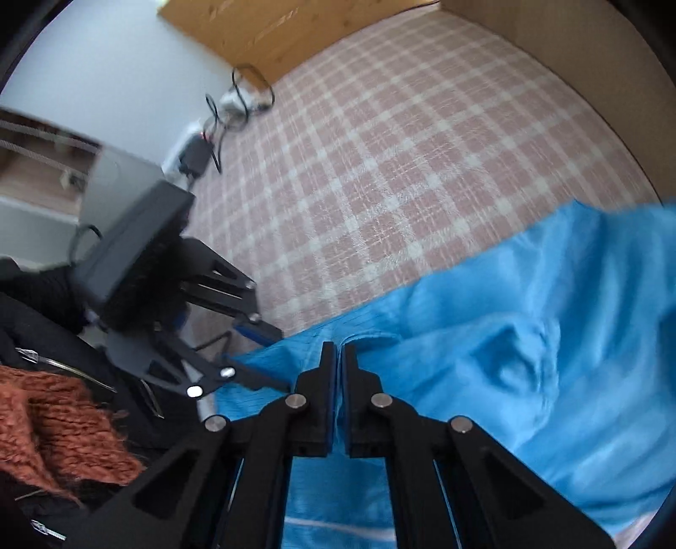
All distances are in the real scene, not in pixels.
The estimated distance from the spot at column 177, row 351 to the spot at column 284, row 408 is 11.6 cm.
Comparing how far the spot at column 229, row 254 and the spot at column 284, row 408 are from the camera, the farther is the spot at column 229, row 254.
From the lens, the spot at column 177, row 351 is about 14.8 cm away.
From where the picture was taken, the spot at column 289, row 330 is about 23.8 cm away.
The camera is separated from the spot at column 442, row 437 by 6.6 cm.
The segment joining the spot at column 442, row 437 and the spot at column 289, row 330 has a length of 18.9 cm.
